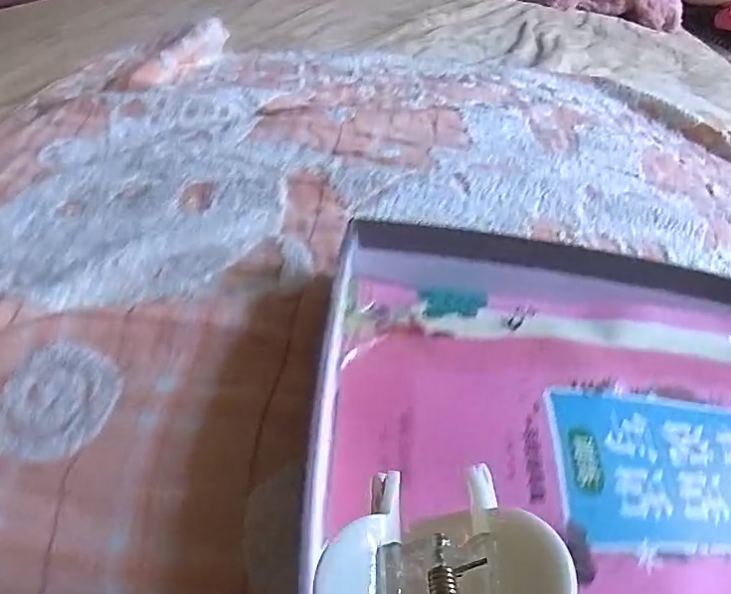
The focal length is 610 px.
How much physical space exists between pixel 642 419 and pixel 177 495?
0.682 feet

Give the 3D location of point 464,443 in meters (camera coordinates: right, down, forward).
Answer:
(0.041, 0.060, 0.246)

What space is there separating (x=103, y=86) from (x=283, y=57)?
0.671 ft

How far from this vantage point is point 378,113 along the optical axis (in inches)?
20.83

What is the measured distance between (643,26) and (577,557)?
4.464ft

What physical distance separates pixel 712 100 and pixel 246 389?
88.5 cm

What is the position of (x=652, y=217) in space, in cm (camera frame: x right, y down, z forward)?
(21.8, -6.9, 43.8)

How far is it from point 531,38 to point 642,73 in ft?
0.598

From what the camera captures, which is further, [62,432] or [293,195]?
[293,195]

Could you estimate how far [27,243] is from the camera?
0.347m

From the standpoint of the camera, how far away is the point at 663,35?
116.5 cm

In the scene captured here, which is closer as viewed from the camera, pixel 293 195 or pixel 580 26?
pixel 293 195

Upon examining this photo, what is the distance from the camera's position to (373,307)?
31.2 centimetres

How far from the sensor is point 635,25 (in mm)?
1196

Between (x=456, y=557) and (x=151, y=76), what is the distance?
58.8cm

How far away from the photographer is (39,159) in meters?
0.436

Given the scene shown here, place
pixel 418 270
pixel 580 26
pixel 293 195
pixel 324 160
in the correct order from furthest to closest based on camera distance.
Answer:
pixel 580 26 → pixel 324 160 → pixel 293 195 → pixel 418 270

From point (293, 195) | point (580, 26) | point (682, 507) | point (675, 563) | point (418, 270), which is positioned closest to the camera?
point (675, 563)

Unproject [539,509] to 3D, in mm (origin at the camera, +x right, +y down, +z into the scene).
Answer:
(68, 82, 222)

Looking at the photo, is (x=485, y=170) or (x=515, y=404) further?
(x=485, y=170)

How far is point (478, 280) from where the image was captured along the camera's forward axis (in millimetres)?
325

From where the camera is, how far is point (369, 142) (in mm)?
475

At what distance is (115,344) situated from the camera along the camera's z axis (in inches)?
10.65
